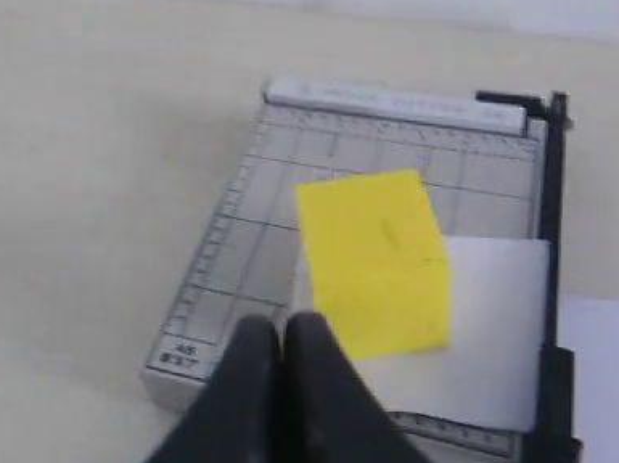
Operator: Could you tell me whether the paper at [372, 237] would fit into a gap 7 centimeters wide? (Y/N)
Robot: Y
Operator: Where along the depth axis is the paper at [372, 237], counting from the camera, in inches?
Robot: About 13.9 inches.
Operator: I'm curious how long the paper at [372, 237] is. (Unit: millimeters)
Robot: Estimated 84 millimeters.
